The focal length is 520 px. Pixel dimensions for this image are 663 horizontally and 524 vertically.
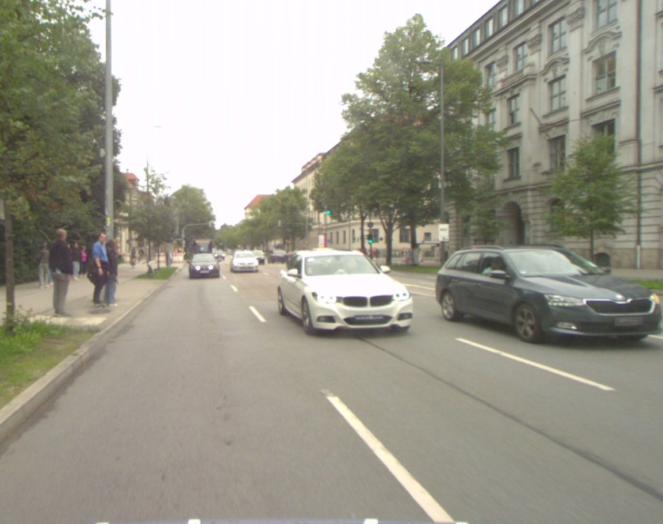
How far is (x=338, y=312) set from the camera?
10.1 meters

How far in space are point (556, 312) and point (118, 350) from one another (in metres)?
7.00

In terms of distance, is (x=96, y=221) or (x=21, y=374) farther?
(x=96, y=221)

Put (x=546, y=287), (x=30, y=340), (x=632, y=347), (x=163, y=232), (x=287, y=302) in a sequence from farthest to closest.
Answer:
(x=163, y=232) > (x=287, y=302) > (x=546, y=287) > (x=632, y=347) > (x=30, y=340)

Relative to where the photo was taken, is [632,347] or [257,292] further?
[257,292]

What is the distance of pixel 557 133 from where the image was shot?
4316 centimetres

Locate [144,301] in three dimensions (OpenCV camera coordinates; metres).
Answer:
(-5.64, 1.21, 14.81)

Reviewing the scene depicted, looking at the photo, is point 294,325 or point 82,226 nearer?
point 294,325

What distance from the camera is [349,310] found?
33.3ft

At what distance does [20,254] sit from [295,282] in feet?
49.8

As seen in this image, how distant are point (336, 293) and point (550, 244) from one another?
37083 mm

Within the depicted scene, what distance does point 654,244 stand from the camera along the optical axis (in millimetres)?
35303

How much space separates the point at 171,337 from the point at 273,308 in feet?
12.5

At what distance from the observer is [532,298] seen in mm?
9345

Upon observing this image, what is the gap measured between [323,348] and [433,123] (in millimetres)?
35467

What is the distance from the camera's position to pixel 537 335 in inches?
372

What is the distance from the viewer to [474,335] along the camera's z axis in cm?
937

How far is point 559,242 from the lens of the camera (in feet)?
141

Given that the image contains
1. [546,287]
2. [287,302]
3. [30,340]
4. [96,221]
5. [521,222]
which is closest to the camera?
[30,340]

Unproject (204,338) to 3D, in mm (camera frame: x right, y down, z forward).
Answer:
(-2238, 1326, 8776)

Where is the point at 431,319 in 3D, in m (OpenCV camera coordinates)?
(1.77, 1.13, 11.17)

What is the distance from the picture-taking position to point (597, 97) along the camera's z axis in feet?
129

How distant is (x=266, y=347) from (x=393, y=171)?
1321 inches
